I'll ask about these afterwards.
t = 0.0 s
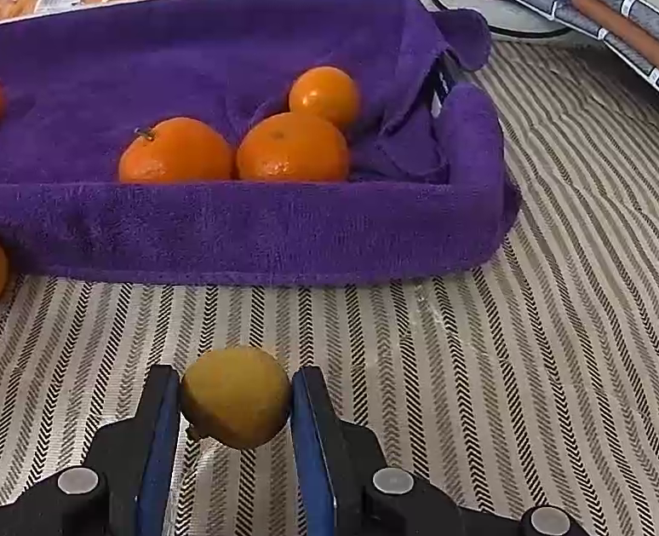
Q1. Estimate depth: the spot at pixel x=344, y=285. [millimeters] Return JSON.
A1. {"answer_mm": 183}

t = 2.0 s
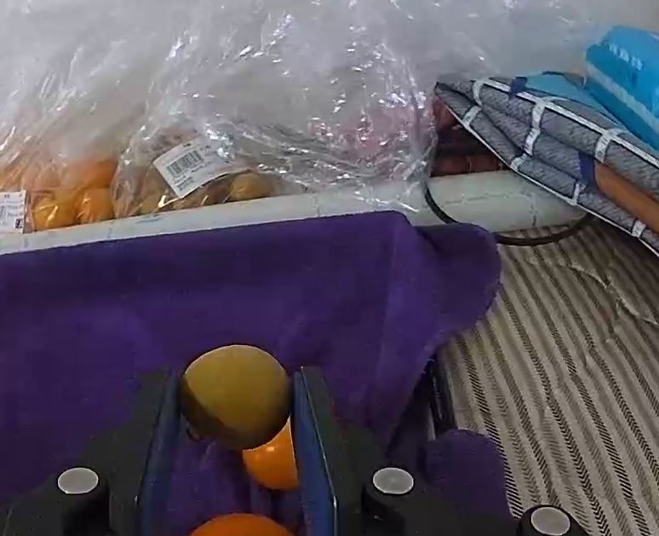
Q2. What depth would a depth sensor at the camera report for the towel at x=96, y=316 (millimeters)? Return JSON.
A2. {"answer_mm": 267}

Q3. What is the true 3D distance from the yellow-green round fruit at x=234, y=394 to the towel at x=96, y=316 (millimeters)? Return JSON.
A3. {"answer_mm": 187}

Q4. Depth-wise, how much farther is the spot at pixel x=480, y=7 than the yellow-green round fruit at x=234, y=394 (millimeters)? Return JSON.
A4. {"answer_mm": 88}

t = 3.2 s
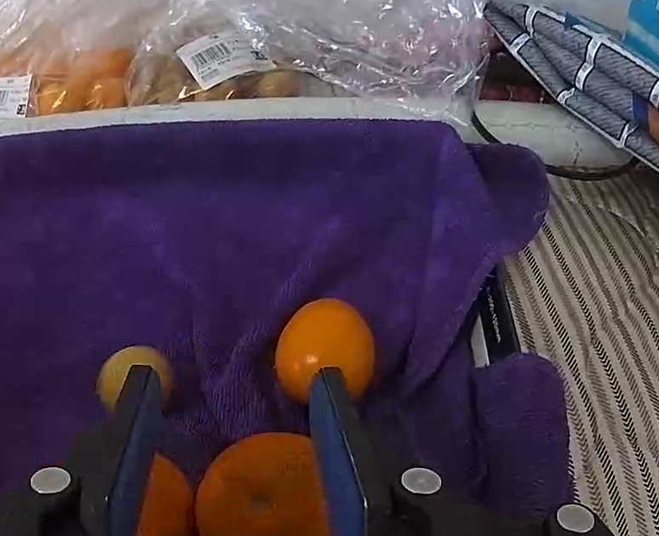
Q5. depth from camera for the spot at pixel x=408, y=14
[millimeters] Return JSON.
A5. {"answer_mm": 257}

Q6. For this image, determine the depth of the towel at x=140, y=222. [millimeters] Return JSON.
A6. {"answer_mm": 231}

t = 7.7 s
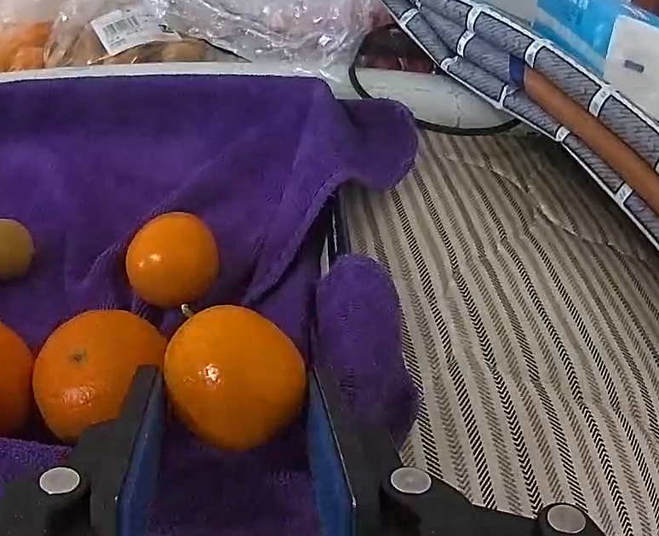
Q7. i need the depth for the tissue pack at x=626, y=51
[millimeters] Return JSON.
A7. {"answer_mm": 262}

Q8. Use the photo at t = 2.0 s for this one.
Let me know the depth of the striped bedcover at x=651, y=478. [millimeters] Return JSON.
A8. {"answer_mm": 170}

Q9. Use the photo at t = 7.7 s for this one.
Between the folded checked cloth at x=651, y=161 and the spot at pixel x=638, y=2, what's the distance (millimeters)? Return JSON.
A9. {"answer_mm": 365}

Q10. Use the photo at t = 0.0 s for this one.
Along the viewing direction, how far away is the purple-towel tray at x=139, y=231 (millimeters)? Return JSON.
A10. {"answer_mm": 165}

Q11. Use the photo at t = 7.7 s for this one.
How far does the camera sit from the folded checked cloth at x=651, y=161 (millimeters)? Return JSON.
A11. {"answer_mm": 204}

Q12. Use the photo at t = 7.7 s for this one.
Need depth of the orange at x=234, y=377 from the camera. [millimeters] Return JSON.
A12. {"answer_mm": 106}

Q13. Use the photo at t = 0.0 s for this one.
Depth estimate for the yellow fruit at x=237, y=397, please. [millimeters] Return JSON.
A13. {"answer_mm": 111}

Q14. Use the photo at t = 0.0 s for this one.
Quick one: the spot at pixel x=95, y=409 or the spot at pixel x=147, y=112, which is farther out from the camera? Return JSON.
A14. {"answer": "spot at pixel x=147, y=112"}

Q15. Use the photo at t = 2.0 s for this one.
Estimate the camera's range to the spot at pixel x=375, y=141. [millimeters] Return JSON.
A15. {"answer_mm": 282}

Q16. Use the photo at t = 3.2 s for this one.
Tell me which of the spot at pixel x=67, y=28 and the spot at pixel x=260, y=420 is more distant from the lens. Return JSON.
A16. {"answer": "spot at pixel x=67, y=28"}

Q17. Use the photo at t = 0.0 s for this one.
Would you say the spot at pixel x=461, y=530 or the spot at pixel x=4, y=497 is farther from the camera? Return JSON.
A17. {"answer": "spot at pixel x=4, y=497"}

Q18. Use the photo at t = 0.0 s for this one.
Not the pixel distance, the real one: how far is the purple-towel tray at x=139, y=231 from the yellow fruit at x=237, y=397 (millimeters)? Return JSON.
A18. {"answer_mm": 80}

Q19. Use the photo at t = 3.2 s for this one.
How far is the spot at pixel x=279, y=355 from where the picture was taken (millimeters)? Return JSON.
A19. {"answer_mm": 164}

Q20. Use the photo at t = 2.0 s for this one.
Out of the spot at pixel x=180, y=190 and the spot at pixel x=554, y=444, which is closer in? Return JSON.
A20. {"answer": "spot at pixel x=554, y=444"}

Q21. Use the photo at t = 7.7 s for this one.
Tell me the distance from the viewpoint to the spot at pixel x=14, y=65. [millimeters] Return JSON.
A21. {"answer_mm": 290}

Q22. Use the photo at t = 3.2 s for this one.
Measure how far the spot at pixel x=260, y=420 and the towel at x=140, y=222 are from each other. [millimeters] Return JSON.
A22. {"answer_mm": 119}

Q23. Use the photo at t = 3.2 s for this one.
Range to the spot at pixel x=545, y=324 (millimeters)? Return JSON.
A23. {"answer_mm": 203}

